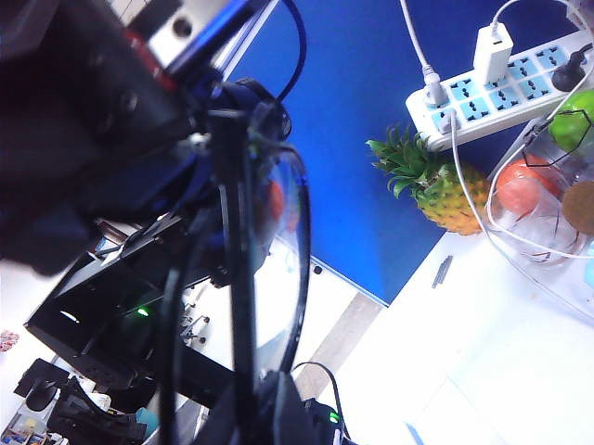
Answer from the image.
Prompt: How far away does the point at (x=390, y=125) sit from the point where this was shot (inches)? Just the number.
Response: 26.2

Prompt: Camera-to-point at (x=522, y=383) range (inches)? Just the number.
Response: 18.5

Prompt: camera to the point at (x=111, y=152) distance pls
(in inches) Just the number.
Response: 4.3

